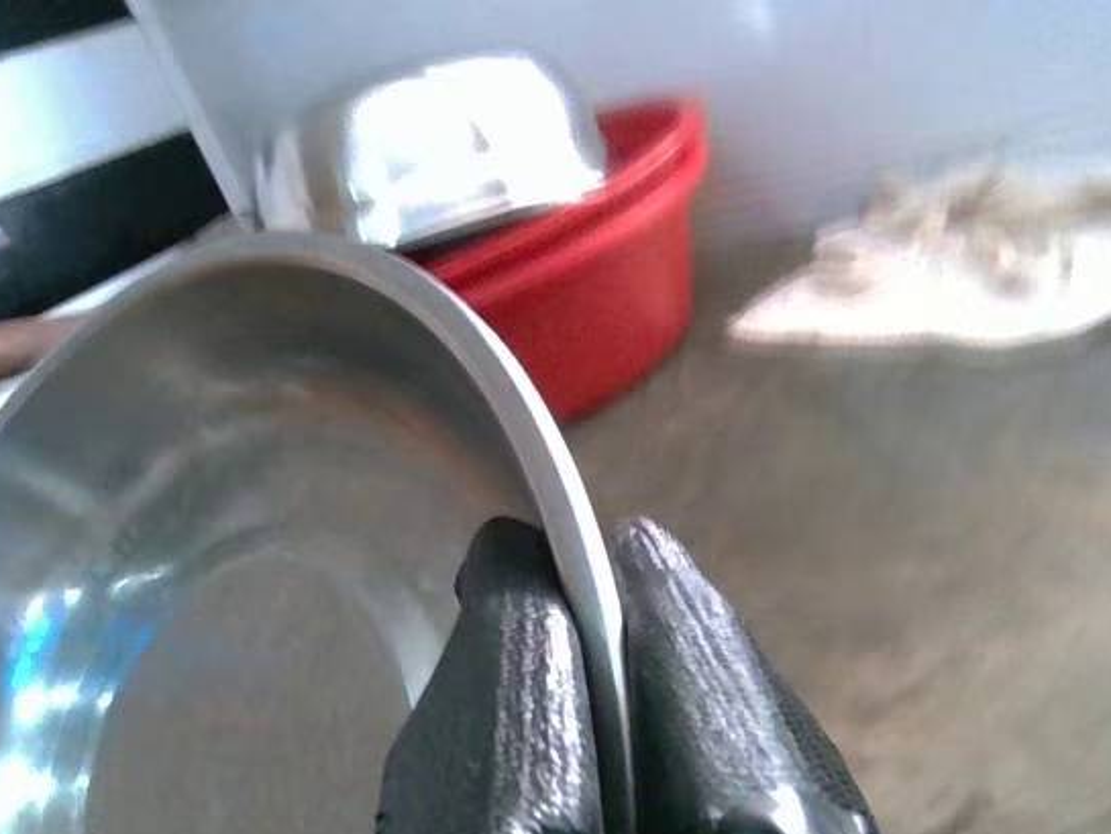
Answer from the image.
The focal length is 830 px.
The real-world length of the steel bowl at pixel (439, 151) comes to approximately 17.7 centimeters.
